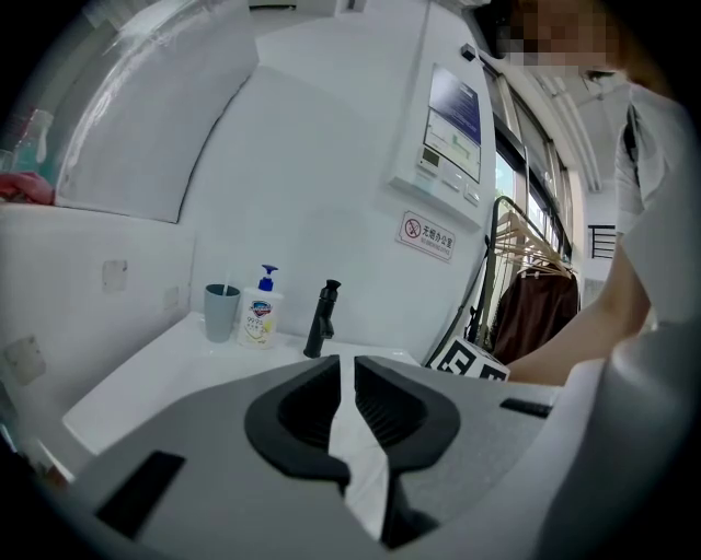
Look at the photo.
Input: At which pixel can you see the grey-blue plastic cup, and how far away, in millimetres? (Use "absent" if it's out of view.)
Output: column 221, row 311, 301 mm
